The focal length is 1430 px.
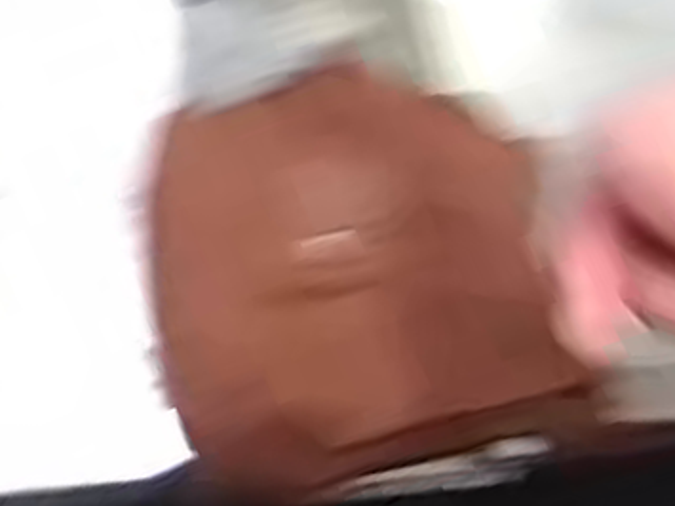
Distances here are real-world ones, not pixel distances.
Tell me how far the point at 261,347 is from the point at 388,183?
66 millimetres

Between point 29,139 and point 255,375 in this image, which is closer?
point 255,375

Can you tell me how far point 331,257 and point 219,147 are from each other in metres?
0.056

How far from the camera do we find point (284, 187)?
458 millimetres

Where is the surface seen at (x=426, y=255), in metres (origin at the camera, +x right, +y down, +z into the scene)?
(0.027, 0.001, 0.444)

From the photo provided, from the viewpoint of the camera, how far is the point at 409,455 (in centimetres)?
44.4

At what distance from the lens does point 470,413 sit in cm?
43.8

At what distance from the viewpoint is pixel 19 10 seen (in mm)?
715

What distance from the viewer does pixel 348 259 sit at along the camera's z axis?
44.5 cm

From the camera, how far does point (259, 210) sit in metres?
0.453

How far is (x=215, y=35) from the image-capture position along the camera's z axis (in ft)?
1.704

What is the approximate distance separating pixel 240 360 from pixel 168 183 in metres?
0.064

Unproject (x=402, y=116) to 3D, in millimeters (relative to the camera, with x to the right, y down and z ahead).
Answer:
(22, -46, 480)

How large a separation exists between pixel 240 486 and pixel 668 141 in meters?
0.220

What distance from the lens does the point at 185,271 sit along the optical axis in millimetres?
453

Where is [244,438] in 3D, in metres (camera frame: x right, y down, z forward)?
(-0.029, 0.058, 0.451)

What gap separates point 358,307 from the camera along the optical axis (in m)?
0.443

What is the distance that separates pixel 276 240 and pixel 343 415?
0.058m

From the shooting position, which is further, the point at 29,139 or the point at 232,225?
the point at 29,139

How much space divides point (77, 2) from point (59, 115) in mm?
59

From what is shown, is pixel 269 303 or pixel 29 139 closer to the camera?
pixel 269 303
